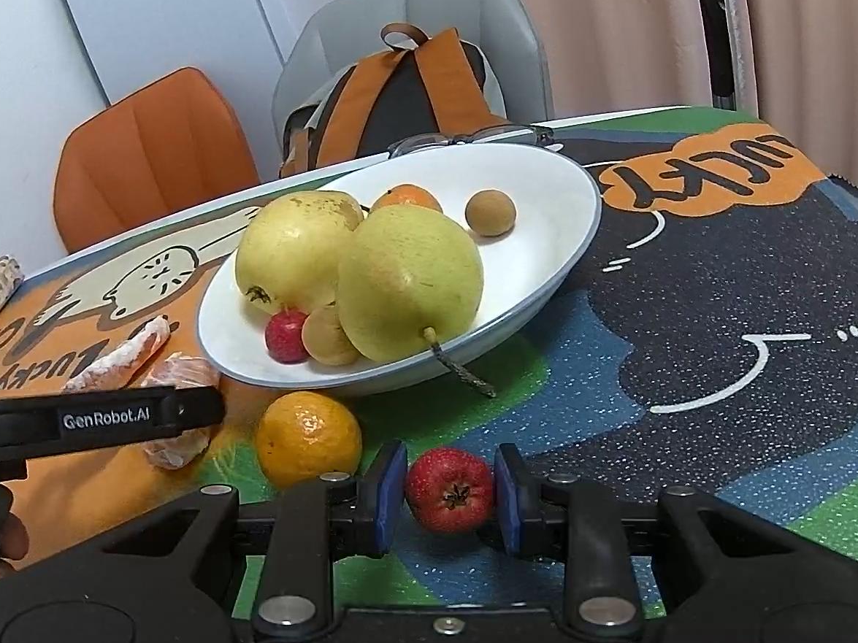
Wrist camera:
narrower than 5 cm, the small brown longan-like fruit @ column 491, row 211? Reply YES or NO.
YES

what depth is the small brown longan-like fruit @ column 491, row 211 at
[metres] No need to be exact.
0.28 m

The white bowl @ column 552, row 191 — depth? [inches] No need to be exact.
11 in

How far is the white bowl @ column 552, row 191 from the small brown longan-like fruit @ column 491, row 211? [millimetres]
34 mm

